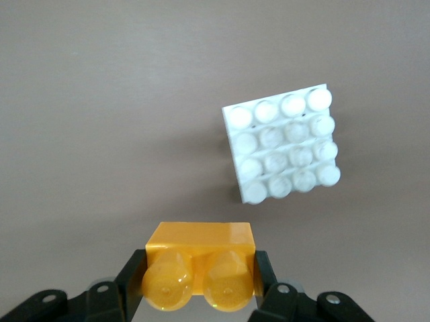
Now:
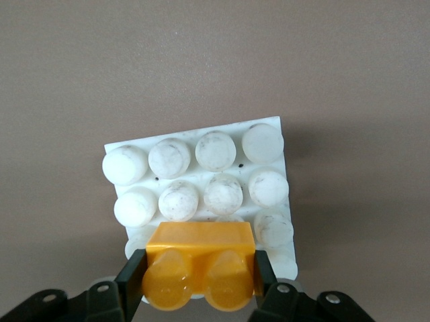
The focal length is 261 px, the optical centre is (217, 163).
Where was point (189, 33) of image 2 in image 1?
[272, 35]
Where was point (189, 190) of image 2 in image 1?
[279, 129]
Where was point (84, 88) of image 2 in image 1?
[208, 72]
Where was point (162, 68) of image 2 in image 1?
[256, 57]
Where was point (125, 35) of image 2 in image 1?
[234, 38]
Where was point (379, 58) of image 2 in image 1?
[381, 44]
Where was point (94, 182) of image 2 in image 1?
[212, 132]
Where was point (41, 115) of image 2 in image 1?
[180, 90]
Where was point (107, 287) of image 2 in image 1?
on the gripper
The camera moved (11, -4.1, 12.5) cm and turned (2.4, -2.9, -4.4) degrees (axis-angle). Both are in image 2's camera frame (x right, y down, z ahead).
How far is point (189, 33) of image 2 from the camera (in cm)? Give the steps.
Match in image 1: (272, 35)
Lens distortion: small
With the camera's turn undone = (272, 35) rotated by (-2.4, 2.9, 4.4) degrees = (294, 52)
Parallax in x = 294 - 189 = 105 px
Pixels from centre = 294 - 217 = 77 px
Depth = (focal length * move right - pixels from centre * move ahead) / parallax = (261 * 11 - 77 * 12.5) / 105 = (2871 - 962.5) / 105 = 1908.5 / 105 = 18.2 cm
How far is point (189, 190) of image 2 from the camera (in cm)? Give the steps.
Match in image 1: (279, 129)
Lens distortion: small
With the camera's turn undone = (279, 129) rotated by (-2.4, 2.9, 4.4) degrees = (295, 145)
Parallax in x = 295 - 189 = 106 px
Pixels from centre = 295 - 217 = 78 px
Depth = (focal length * move right - pixels from centre * move ahead) / parallax = (261 * 11 - 78 * 12.5) / 106 = (2871 - 975) / 106 = 1896 / 106 = 17.9 cm
